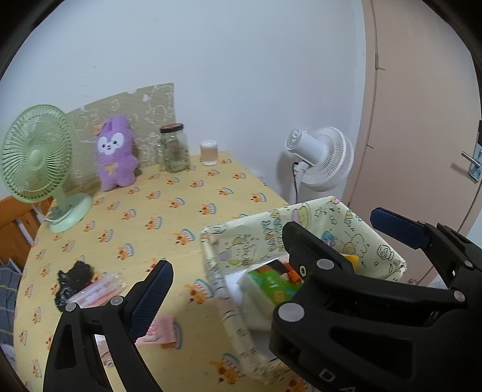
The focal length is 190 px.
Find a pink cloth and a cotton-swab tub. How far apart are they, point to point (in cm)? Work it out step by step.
Pink cloth: at (161, 330), depth: about 17.4 cm
Cotton-swab tub: at (208, 152), depth: about 54.4 cm
Gap across the image: about 32.3 cm
Depth gap = 54.4 - 17.4 = 37.0 cm
Distance = sqrt(gap across the image^2 + depth gap^2) = sqrt(32.3^2 + 37.0^2) = 49.1 cm
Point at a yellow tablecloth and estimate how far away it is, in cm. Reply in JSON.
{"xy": [180, 211], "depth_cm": 37.8}
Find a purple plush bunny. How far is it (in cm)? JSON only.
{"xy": [115, 154], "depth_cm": 41.8}
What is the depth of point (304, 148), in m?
0.62
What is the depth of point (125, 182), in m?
0.46
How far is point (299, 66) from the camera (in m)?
0.59
